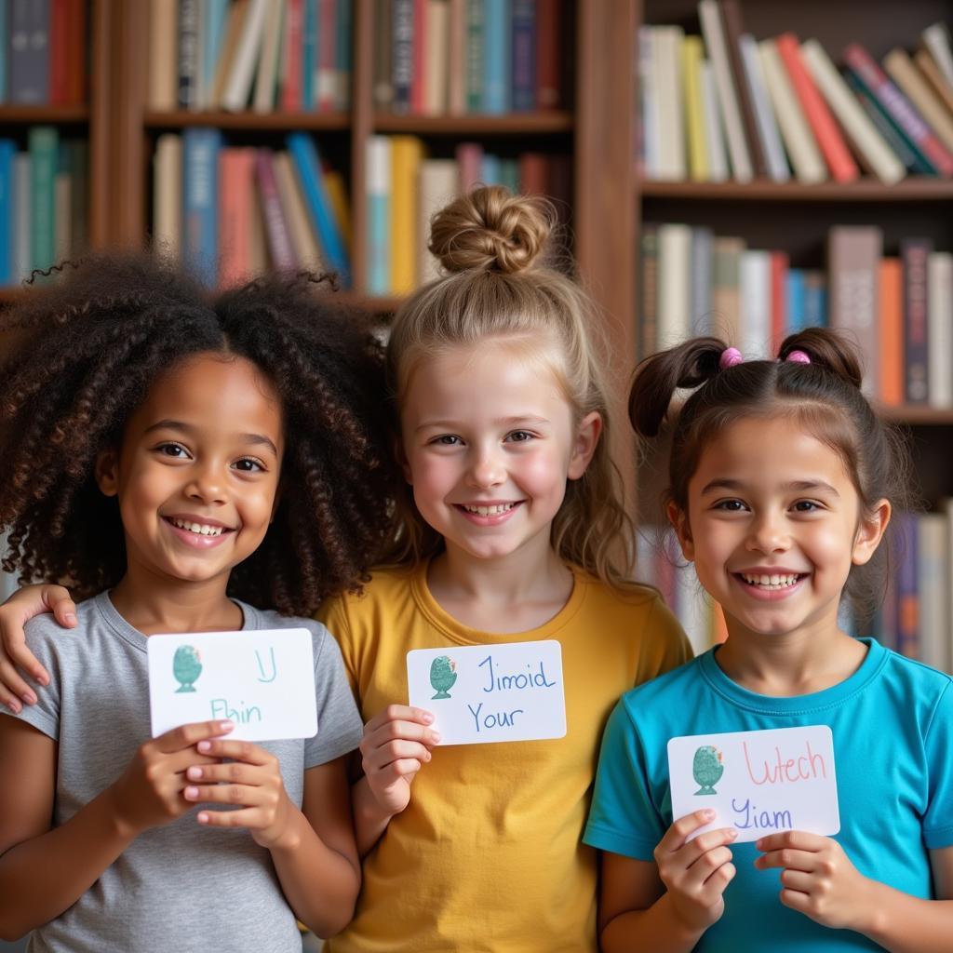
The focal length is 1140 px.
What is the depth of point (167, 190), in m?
2.381
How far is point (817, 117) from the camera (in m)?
2.340
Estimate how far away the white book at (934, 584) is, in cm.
235.5
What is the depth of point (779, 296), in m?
2.402
